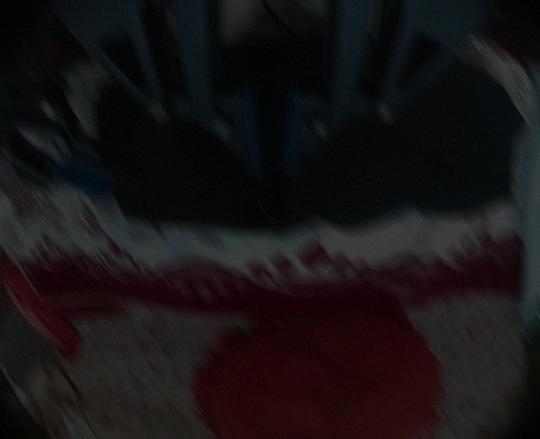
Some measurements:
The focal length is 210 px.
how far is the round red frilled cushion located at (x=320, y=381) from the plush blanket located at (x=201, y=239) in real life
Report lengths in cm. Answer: 25.1
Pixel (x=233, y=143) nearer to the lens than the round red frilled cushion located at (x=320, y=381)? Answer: yes
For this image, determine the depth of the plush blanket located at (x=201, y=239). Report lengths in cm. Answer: 20.9
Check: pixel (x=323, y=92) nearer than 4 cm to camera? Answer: no
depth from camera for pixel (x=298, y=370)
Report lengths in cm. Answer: 24.1
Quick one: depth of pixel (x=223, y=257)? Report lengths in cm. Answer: 22.0
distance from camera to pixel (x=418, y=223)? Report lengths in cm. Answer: 17.2
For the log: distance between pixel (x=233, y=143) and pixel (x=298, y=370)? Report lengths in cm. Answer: 30.2
